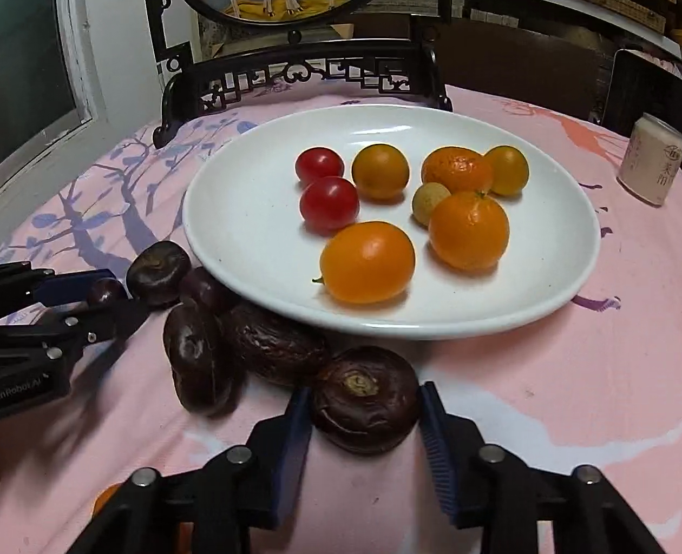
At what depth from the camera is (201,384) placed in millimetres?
106

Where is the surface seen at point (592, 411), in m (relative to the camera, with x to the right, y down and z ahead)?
(0.111, 0.057, 0.106)

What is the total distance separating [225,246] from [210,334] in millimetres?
71

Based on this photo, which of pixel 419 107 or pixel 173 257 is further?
pixel 419 107

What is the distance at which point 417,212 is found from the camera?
185mm

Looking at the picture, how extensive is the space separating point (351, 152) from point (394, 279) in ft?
0.56

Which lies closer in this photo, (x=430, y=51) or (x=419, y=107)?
(x=419, y=107)

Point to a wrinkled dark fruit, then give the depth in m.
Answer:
(364, 398), 0.107 m

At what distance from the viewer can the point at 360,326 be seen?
0.11m

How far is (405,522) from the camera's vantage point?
8.9 centimetres

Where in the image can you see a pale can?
(653, 160)

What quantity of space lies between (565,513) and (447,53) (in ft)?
3.77

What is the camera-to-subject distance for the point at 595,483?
2.04 inches

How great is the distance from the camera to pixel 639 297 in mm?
147

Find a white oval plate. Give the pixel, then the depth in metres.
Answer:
(242,225), 0.197 metres

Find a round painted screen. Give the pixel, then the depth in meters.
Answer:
(296, 73), 0.397 meters

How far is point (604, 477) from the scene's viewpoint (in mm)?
53

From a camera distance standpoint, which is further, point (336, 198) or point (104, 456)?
point (336, 198)

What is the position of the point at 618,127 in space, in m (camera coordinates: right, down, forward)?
(0.809, -0.479, 0.659)

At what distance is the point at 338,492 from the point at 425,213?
0.14 metres

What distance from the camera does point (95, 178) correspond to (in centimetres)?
34.6
